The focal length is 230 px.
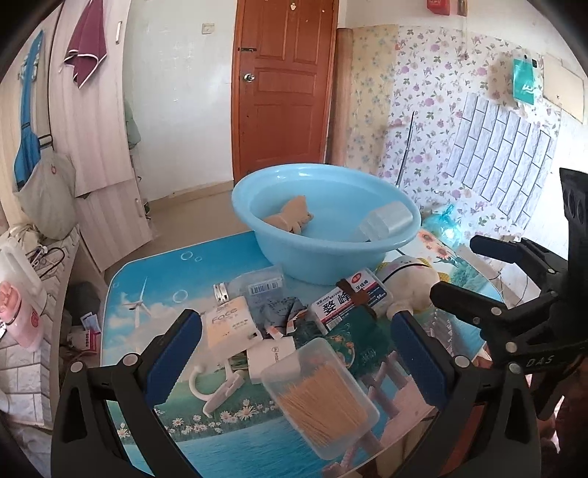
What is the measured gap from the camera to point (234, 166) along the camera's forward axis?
1636 millimetres

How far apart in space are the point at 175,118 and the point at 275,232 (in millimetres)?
1492

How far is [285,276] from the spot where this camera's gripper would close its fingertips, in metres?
0.168

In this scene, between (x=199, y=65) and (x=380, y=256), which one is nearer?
(x=380, y=256)

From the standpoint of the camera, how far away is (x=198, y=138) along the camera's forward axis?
1353mm

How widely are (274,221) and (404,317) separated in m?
0.248

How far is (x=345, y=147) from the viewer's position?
1.836 meters

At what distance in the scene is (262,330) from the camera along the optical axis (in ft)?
0.651

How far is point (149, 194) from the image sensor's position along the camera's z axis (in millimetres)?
1358

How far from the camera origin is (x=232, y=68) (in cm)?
114.9

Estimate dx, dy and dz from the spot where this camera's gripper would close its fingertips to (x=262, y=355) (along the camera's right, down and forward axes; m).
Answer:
(-0.029, 0.061, 0.052)

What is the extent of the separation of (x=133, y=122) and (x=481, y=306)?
1369 mm

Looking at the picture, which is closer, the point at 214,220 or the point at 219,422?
the point at 219,422

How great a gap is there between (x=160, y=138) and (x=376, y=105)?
1592mm

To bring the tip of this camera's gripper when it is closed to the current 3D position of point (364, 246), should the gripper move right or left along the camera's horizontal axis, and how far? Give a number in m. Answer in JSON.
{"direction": "right", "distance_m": 0.064}

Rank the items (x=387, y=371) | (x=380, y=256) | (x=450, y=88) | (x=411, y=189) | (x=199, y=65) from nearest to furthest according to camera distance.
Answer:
(x=387, y=371) < (x=380, y=256) < (x=450, y=88) < (x=199, y=65) < (x=411, y=189)

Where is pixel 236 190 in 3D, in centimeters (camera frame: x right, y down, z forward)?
(-7.7, -7.4, 28.4)

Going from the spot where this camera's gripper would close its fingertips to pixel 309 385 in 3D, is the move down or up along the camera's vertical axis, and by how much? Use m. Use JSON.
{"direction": "down", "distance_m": 0.078}

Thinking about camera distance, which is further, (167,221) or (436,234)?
(167,221)

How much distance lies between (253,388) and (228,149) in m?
1.660

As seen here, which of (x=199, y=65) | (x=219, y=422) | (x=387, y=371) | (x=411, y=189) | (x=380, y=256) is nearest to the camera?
(x=219, y=422)

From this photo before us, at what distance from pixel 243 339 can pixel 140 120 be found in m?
1.553

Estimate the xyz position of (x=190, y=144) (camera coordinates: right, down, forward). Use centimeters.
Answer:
(-73.2, -71.4, 134.6)

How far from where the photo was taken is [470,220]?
1.117 meters

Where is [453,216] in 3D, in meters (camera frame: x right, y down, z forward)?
(1.048, -0.198, 1.221)

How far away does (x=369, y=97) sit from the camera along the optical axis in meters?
1.439

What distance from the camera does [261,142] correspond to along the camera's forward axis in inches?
64.35
